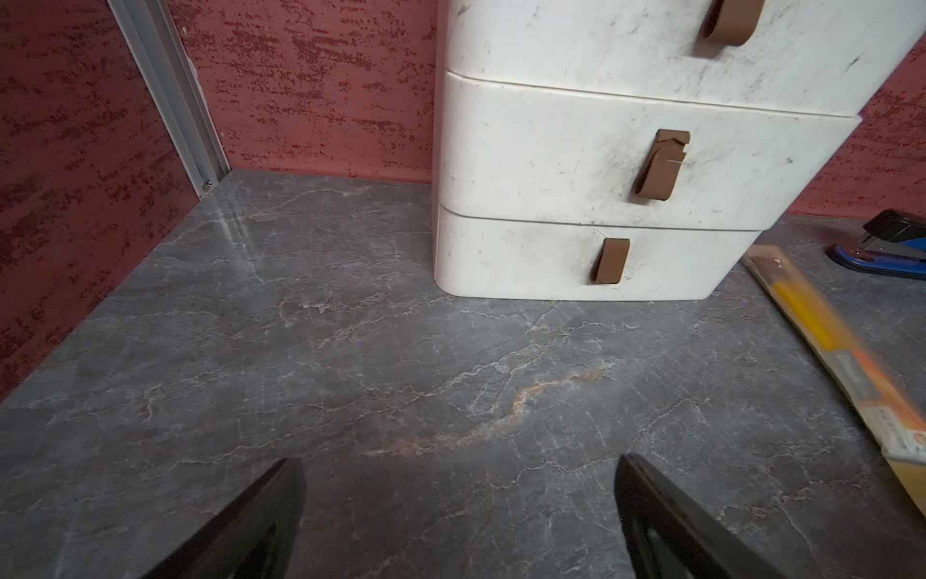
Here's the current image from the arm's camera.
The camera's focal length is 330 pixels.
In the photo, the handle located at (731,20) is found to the right of the gripper.
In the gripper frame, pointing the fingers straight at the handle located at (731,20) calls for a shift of 0.13 m to the right and 0.12 m up.
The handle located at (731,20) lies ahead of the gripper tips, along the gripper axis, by 0.13 m.
